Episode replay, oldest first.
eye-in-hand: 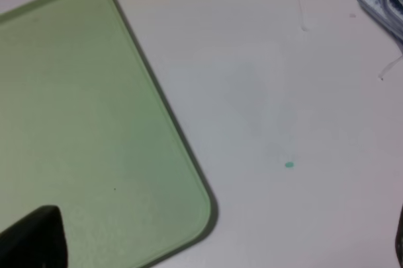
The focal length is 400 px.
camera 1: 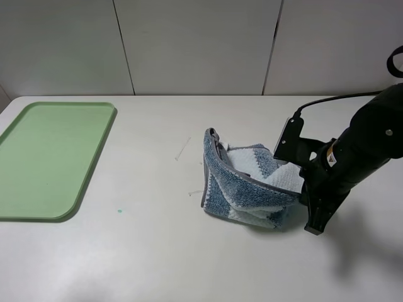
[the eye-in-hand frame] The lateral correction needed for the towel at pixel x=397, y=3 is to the right.
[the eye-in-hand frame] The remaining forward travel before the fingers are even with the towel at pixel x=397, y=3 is 34.9 cm.
